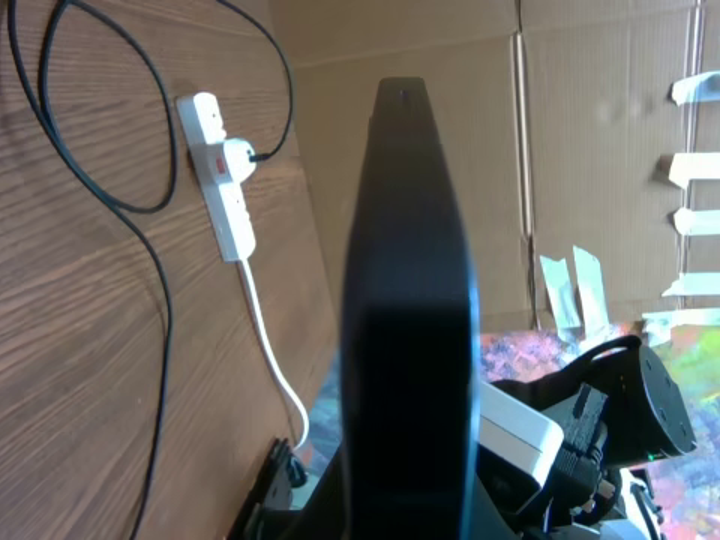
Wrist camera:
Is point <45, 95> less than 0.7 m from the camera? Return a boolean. true
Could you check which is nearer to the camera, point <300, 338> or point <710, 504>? point <300, 338>
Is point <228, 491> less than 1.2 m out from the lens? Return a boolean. true
